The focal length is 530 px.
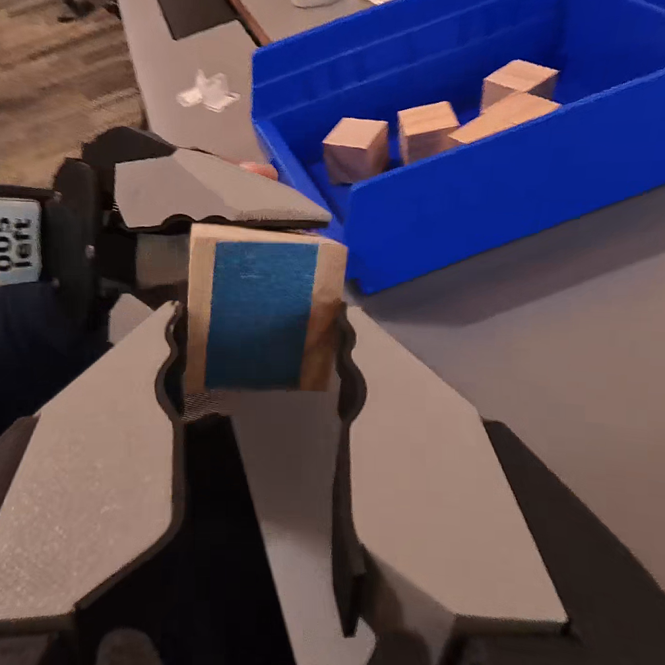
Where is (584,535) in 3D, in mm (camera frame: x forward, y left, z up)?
(77, -34, -28)

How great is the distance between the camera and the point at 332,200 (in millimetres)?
459

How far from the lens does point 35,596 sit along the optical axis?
5.9cm

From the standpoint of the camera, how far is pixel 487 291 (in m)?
0.38

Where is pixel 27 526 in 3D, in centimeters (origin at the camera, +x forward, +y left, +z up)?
(6.7, 4.2, -2.7)

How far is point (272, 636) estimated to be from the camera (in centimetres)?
30.3

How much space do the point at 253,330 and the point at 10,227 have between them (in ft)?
0.53

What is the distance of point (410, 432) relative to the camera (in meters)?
0.09

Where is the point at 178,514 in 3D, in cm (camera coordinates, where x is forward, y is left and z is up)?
(7.2, 2.2, -2.6)

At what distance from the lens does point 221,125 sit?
575 millimetres

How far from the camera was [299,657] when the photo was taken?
0.24 m

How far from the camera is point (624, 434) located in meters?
0.30

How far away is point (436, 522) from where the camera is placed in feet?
0.25
